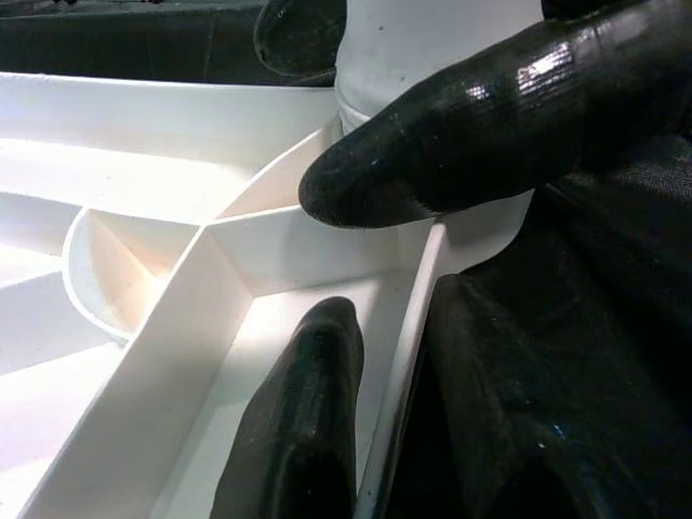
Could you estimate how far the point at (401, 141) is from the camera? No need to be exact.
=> 7 cm
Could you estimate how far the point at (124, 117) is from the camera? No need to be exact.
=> 18 cm
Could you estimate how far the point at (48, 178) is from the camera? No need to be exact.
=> 19 cm
